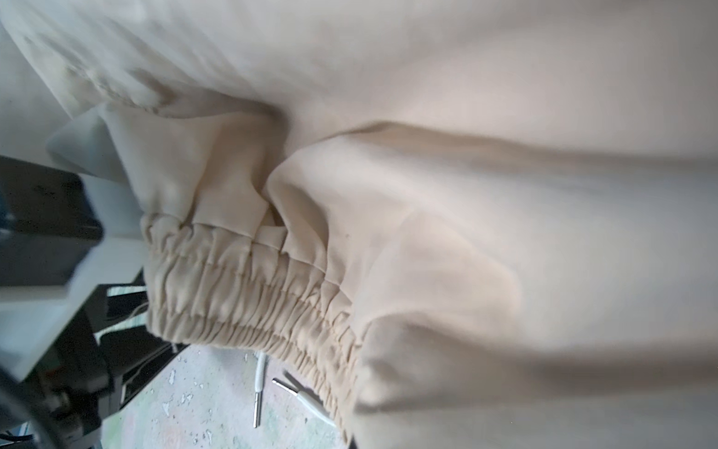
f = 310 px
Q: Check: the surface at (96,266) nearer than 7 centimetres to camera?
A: No
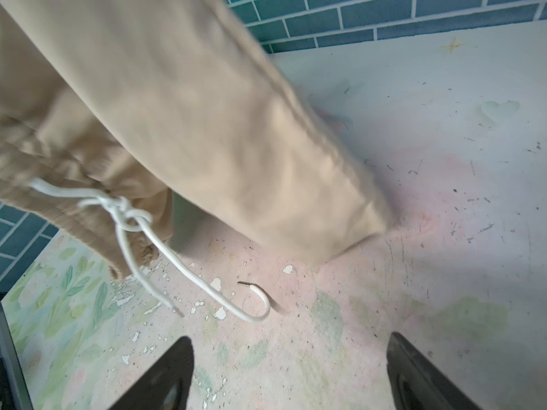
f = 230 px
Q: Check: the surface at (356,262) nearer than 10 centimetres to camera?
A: No
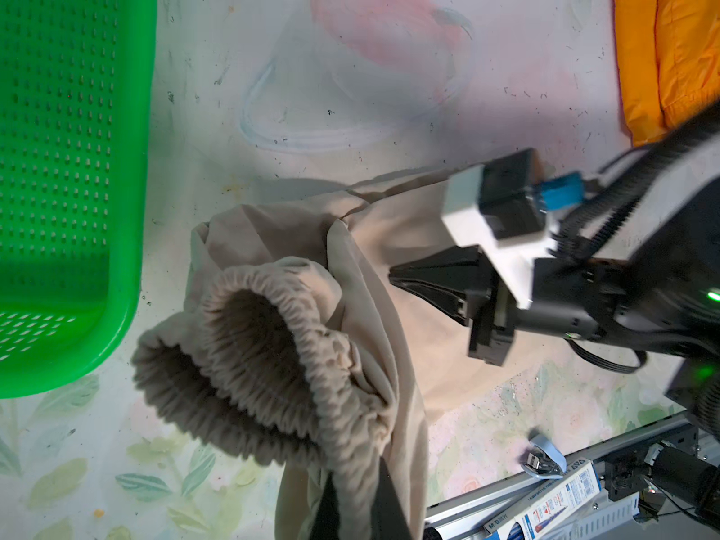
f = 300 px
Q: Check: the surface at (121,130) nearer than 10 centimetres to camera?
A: No
